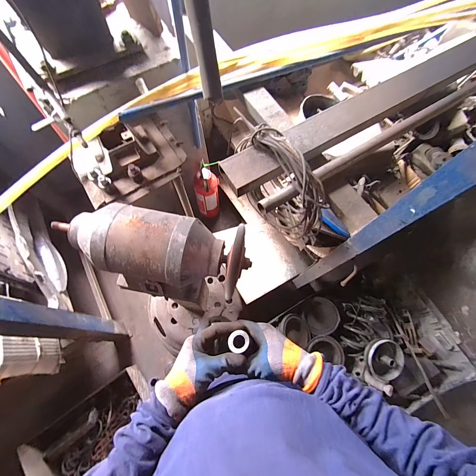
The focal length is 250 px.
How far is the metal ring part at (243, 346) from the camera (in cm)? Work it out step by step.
Opposite edges: (238, 329), (238, 354)
Actual size ≈ 4.0 cm
Size in pixels = 354 - 329 = 25 px
Distance from the camera = focal length × actual size / size in pixels = 250 × 4.0 / 25 = 40.0 cm
